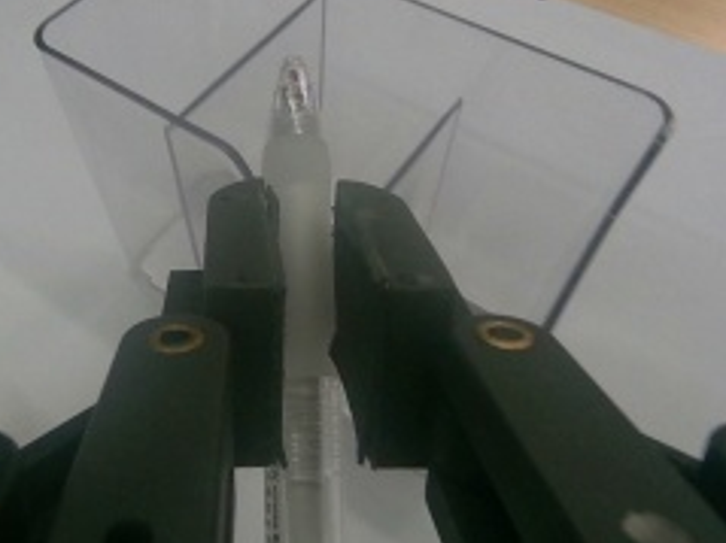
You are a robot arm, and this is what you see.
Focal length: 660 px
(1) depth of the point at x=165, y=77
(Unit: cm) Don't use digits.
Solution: Eighteen centimetres
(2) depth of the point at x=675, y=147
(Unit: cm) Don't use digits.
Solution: Twenty-eight centimetres
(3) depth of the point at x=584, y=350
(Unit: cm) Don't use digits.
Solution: Twenty-three centimetres
